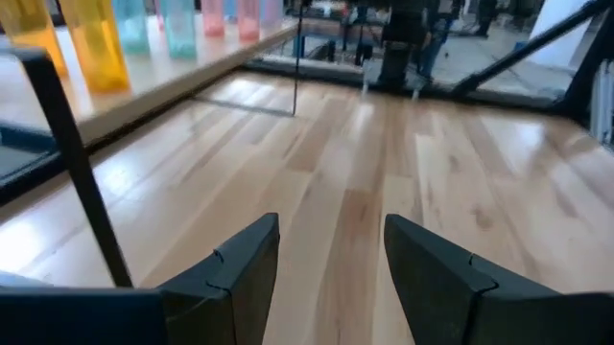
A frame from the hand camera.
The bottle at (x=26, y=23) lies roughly 21.0 cm from the fingertips.
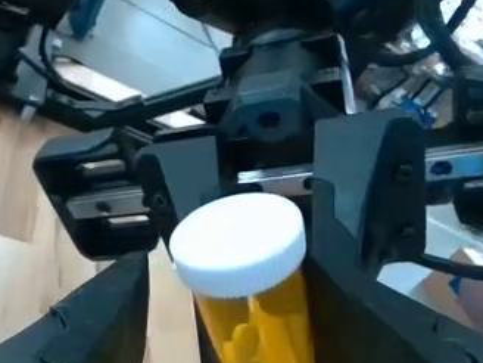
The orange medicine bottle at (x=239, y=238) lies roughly 1.9 cm from the fingertips.
